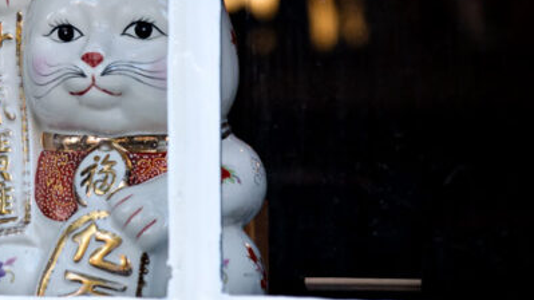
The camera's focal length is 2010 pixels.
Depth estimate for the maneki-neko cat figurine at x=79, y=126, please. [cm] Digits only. 135.5
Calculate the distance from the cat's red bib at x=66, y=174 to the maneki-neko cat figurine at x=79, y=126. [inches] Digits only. 1.3
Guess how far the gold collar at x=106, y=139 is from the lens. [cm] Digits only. 135.2
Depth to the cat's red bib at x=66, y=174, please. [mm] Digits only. 1358
